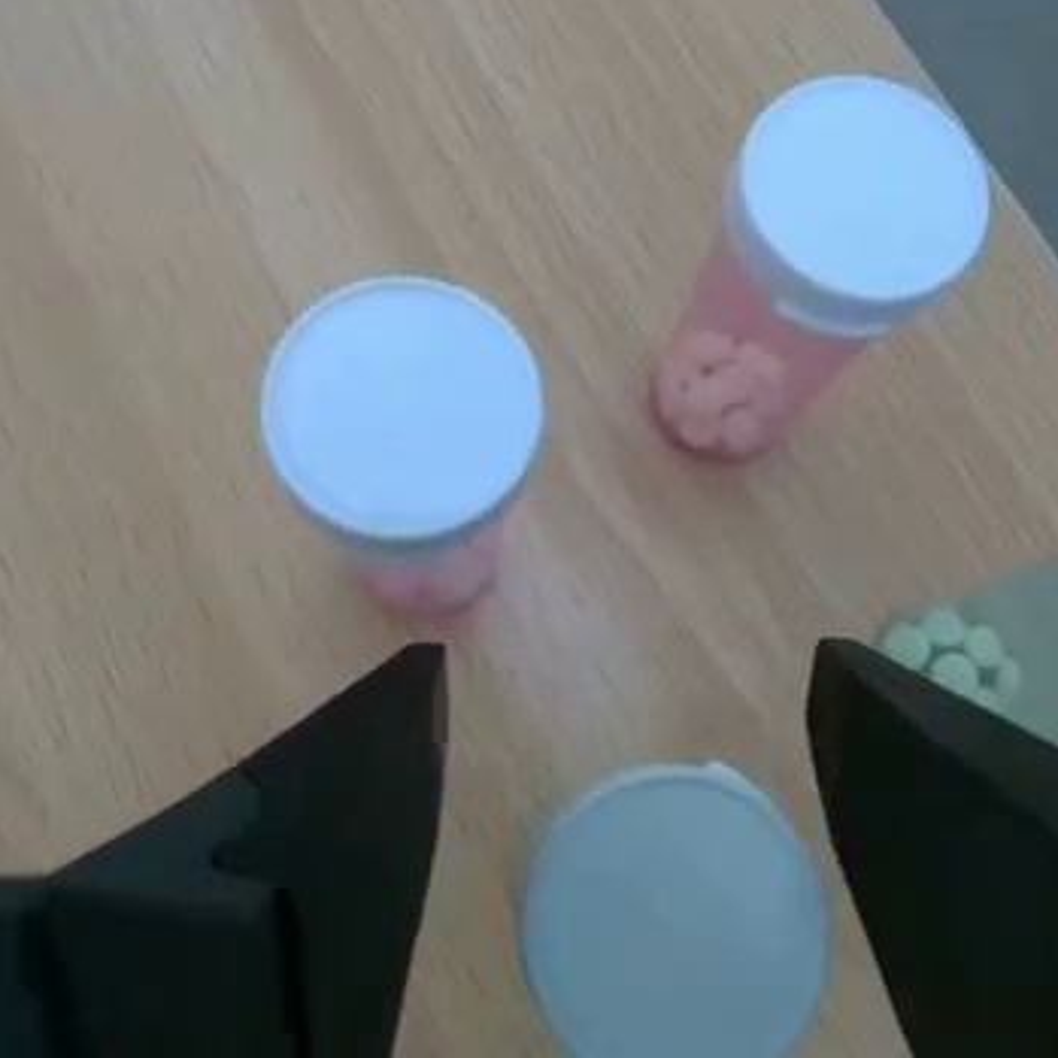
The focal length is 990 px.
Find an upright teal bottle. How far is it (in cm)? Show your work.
Position in the image: (671, 892)
Edge pixels: (522, 909), (826, 909)
Size in the image = 826 - 522 = 304 px
Real size: about 2.6 cm
Depth = focal length * real size / size in the image = 990 * 2.6 / 304 = 8.5 cm
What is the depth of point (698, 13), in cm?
17.7
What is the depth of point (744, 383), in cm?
13.2
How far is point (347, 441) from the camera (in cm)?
9.0
